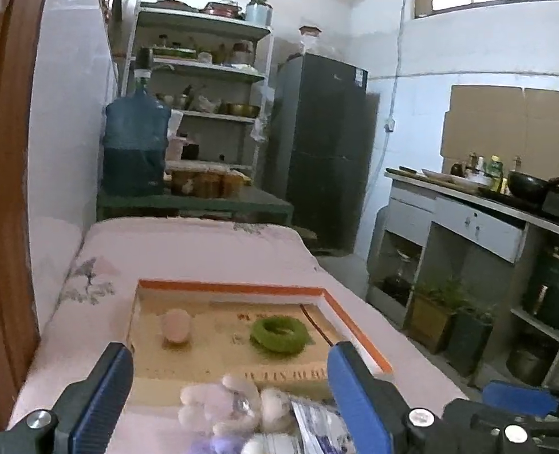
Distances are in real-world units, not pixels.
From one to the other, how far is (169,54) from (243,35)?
0.646 metres

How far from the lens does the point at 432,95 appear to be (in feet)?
6.980

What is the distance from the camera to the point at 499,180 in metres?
1.584

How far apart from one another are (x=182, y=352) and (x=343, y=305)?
32.0 centimetres

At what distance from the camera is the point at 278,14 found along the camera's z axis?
2.566m

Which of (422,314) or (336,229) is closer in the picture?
(422,314)

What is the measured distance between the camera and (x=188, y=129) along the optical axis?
247.2 cm

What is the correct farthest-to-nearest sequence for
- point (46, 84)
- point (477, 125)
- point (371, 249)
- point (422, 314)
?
point (371, 249), point (477, 125), point (422, 314), point (46, 84)

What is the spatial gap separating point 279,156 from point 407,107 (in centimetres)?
103.5

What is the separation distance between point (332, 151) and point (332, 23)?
129.8 centimetres

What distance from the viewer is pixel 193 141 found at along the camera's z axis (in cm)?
242.9

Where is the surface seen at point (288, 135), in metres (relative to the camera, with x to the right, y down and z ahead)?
(0.073, -0.654, 2.475)

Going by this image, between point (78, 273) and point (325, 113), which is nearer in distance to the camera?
point (78, 273)

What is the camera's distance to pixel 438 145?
2.123 meters

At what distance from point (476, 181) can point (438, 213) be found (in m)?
0.242

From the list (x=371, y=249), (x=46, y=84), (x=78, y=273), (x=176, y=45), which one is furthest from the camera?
(x=176, y=45)

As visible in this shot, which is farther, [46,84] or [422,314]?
[422,314]

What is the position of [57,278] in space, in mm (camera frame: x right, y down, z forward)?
(-347, 77, 469)

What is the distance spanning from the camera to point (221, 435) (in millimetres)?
249

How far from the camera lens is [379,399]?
0.083 m

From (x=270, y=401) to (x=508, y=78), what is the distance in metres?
2.127

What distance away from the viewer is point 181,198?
1.351 meters

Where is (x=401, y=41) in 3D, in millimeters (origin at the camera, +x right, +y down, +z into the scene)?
(979, -1431, 2331)
